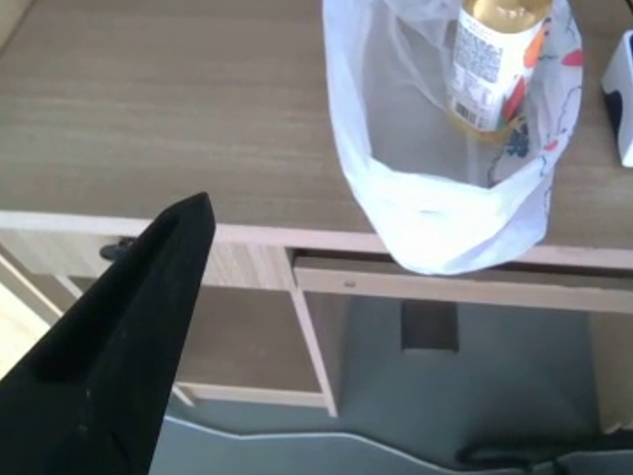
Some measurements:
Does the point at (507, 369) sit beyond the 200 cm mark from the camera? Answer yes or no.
no
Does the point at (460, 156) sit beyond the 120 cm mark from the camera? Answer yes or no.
no
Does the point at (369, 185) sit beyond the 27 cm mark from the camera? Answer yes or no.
yes
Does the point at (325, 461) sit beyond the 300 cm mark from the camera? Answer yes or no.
no
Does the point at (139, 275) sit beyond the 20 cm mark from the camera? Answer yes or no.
no
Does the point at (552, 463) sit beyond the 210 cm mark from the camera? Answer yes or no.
no
